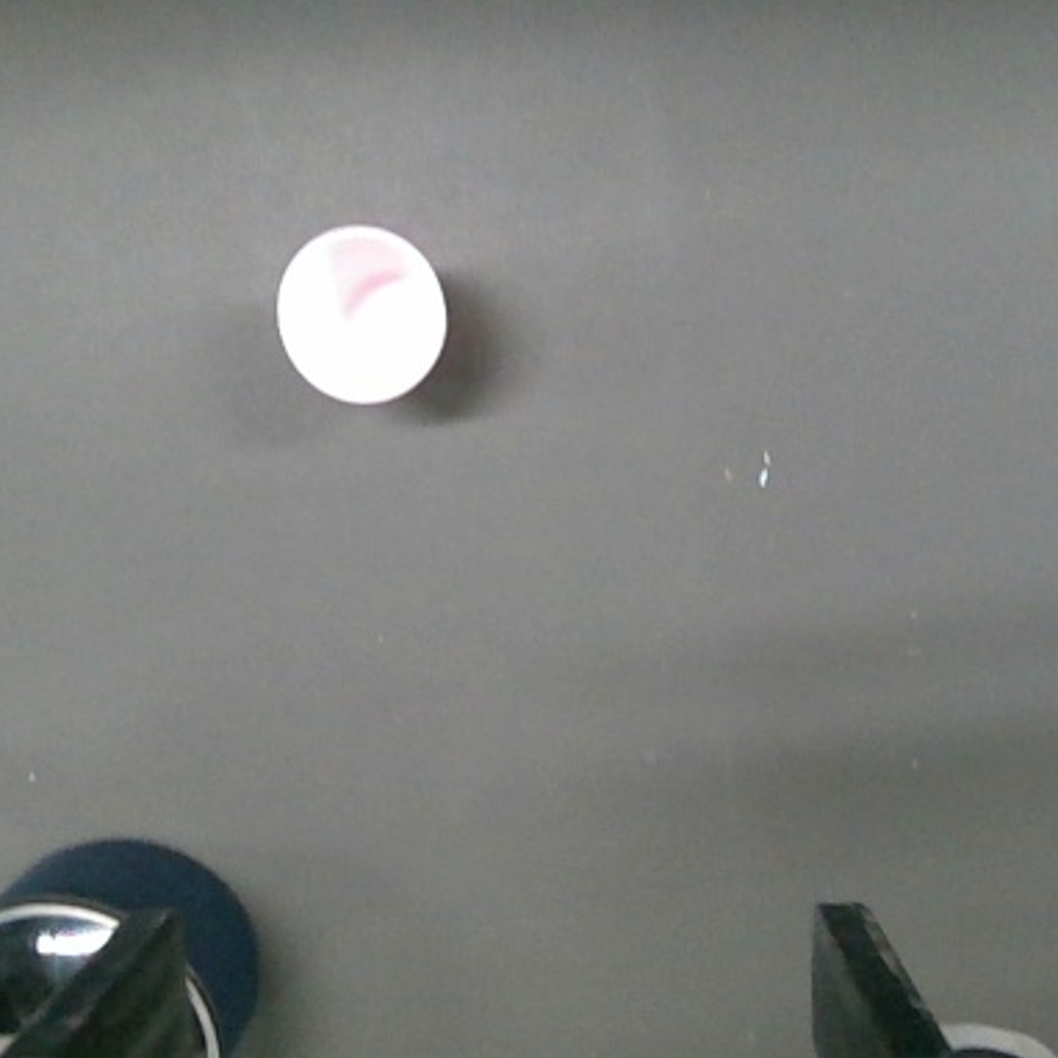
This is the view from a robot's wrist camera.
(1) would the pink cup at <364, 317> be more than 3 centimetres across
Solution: yes
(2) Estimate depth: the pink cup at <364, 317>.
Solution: The range from the camera to the pink cup at <364, 317> is 20.7 inches.
